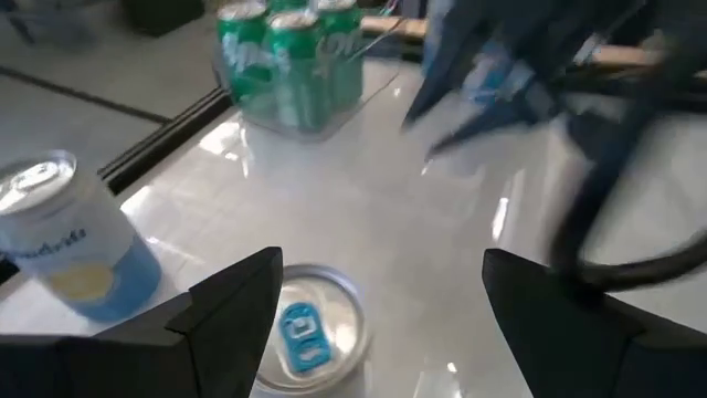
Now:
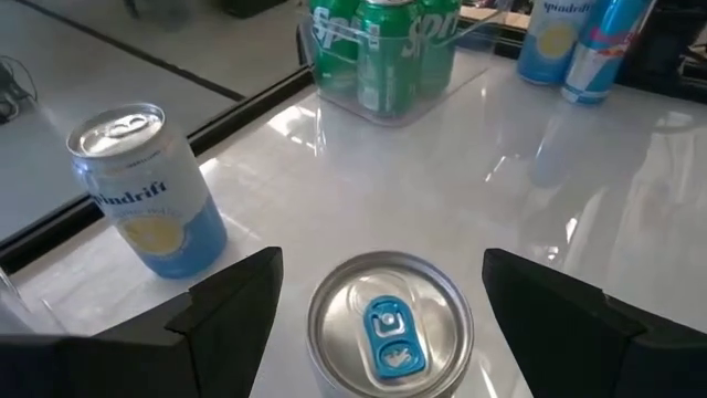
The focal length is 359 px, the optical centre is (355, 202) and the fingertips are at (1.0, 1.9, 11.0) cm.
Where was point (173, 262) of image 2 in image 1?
[106, 305]
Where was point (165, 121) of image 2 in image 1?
[77, 167]
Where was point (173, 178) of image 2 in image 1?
[94, 223]
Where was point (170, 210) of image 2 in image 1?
[94, 255]
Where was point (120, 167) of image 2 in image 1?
[35, 220]
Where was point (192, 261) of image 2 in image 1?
[126, 301]
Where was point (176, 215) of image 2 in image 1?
[101, 258]
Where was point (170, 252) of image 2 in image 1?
[101, 296]
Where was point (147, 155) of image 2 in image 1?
[63, 203]
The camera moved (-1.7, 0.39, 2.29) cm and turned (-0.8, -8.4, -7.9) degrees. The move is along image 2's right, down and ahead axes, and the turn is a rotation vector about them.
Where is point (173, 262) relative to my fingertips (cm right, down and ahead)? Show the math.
Match in image 1: (106, 305)
Lens distortion: small
With the camera's turn undone = (106, 305) rotated by (0.8, 8.4, 7.9) degrees = (168, 262)
Disparity in x = 168 - 173 = -5 px, too small to triangulate
Estimated depth ≈ 25.8 cm
Right of the camera = (x - centre x) · depth / focal length = (173 - 355) · 25.8 / 359 = -13.1 cm
Down from the camera = (y - centre y) · depth / focal length = (262 - 202) · 25.8 / 359 = 4.3 cm
From the fingertips = (right, down, depth) - fingertips = (-13.1, 4.3, 25.8) - (1.0, 1.9, 11.0) = (-14.1, 2.4, 14.8) cm
Is that point where the fingertips would close? no
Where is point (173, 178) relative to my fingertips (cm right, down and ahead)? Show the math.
Match in image 1: (94, 223)
Lens distortion: small
With the camera's turn undone = (94, 223) rotated by (0.8, 8.4, 7.9) degrees = (167, 187)
Disparity in y = 187 - 178 = 9 px, too small to triangulate
Estimated depth ≈ 22.1 cm
Right of the camera = (x - centre x) · depth / focal length = (173 - 355) · 22.1 / 359 = -11.2 cm
Down from the camera = (y - centre y) · depth / focal length = (178 - 202) · 22.1 / 359 = -1.5 cm
From the fingertips = (right, down, depth) - fingertips = (-11.2, -1.5, 22.1) - (1.0, 1.9, 11.0) = (-12.2, -3.4, 11.1) cm
Is that point where the fingertips would close? no
